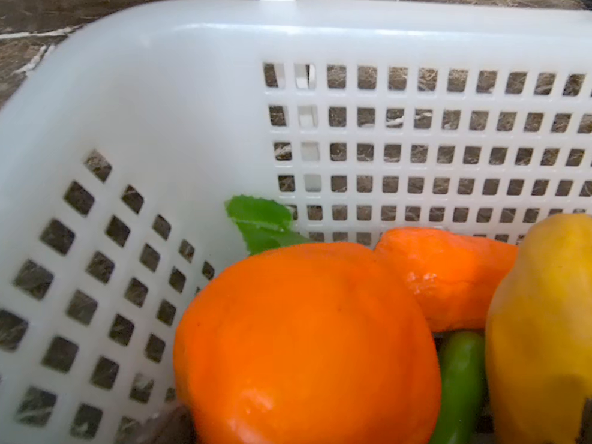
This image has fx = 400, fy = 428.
### How much distance separates the camera from the spot at pixel <3, 14>, in millimetres? Return JSON.
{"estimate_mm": 350}

### Camera-to-white basket at <435, 36> range, in millimetres? Return JSON.
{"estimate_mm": 117}

### Is it the spot at pixel <289, 229> or the spot at pixel <128, 68> that's closer to the camera? Return JSON.
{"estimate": "spot at pixel <128, 68>"}

### What depth does the camera see the spot at pixel <326, 178> at, in millimetres? Return JSON.
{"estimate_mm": 153}

### What's the depth of the spot at pixel <254, 193> in this frame, in millimetres? Return JSON.
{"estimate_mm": 161}

### Which of the spot at pixel <299, 180> and the spot at pixel <35, 222> is at the front, depth-wise? Return JSON.
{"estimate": "spot at pixel <35, 222>"}

